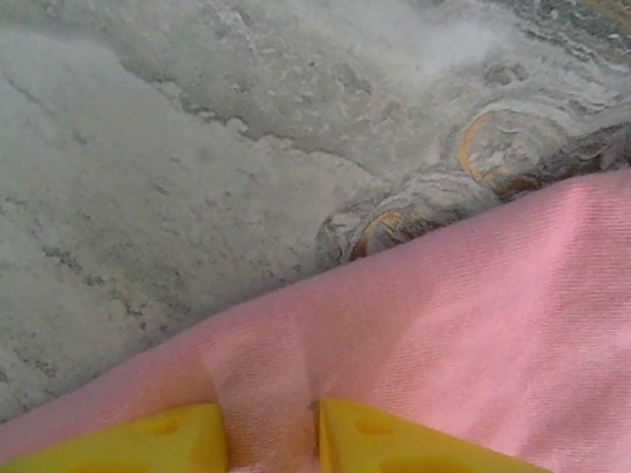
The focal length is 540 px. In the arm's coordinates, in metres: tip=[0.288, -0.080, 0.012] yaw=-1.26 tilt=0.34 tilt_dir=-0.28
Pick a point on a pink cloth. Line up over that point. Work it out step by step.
Pink cloth: at (523, 329)
Going straight down, the gripper lands at: (264, 429)
Offset right in the picture: about 0.043 m
Offset up in the picture: about 0.018 m
Picture right, in the arm's axes = (cos(yaw), sin(yaw)) = (cos(-1.26), sin(-1.26)) = (0.306, -0.952)
Picture up, in the arm's axes = (-sin(yaw), cos(yaw)) = (0.952, 0.306)
Move = offset right * picture right + offset up * picture up = 0.043 * (0.306, -0.952) + 0.018 * (0.952, 0.306) = (0.030, -0.035) m
Target = tip + move = (0.288, -0.080) + (0.030, -0.035) = (0.318, -0.115) m
Distance to move = sqrt(0.030^2 + (-0.035)^2) = 0.046 m
Lined up already (within 0.02 m)? 0.046 >= 0.02, so no
